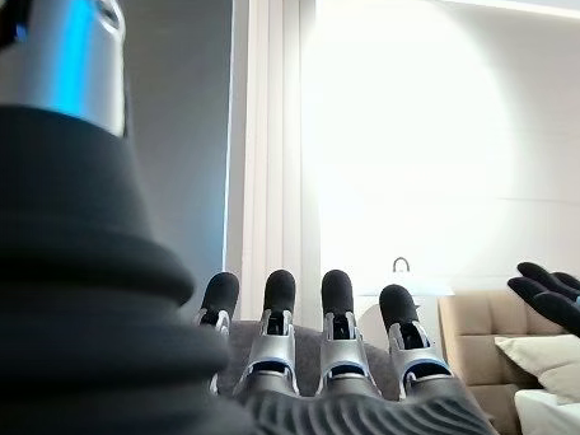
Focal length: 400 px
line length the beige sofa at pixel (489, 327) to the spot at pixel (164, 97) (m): 1.79
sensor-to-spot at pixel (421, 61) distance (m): 2.10
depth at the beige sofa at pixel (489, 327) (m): 1.96
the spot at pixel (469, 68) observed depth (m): 2.13
